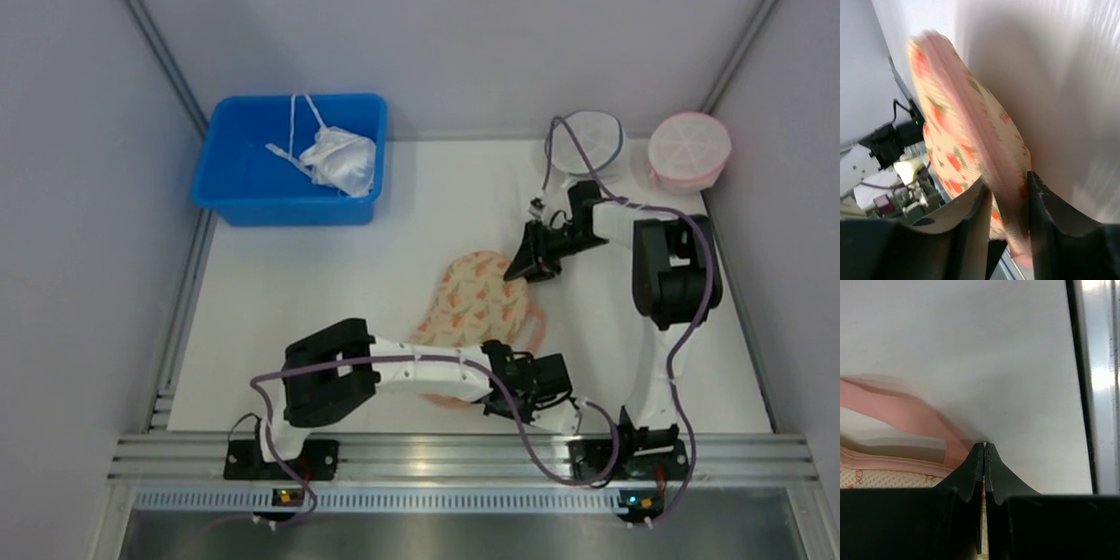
Prompt: The gripper needs to line up with the bag at (955, 117); what side-to-side move does that take? Reply in plain English.
Response: Lining my fingers up with the bag at (955, 117) takes a sideways move of 2.5 cm left.

